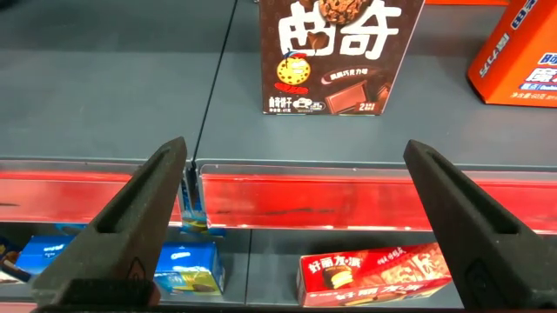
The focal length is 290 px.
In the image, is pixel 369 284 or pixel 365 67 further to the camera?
pixel 369 284

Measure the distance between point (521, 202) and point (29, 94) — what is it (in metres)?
0.378

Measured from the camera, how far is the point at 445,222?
0.093 m

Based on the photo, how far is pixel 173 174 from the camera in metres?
0.104

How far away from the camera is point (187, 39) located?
279 mm

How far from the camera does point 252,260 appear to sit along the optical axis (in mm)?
519

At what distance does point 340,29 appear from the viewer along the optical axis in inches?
6.50

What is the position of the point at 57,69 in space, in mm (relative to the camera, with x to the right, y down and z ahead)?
(-197, -77, 252)

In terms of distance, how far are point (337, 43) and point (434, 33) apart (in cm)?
16.7

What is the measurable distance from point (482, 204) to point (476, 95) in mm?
179

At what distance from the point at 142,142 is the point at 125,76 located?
85 mm

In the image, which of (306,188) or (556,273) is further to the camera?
(306,188)

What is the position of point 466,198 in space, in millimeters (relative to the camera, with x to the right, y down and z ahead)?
(59, 13, 88)

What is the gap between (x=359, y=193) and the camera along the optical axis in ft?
0.602

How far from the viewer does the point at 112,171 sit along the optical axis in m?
0.187

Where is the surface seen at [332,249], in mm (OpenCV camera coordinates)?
(101, 172, 519)

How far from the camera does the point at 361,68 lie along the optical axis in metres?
0.182

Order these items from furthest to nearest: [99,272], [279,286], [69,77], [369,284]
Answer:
[279,286], [369,284], [69,77], [99,272]

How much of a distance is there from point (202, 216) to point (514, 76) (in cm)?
23.9

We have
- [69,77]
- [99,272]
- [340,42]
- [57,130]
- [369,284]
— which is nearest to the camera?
[99,272]

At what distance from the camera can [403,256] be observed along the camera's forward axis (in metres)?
0.428

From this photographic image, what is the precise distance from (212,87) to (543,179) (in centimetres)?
23.8

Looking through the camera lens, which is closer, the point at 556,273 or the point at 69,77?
the point at 556,273
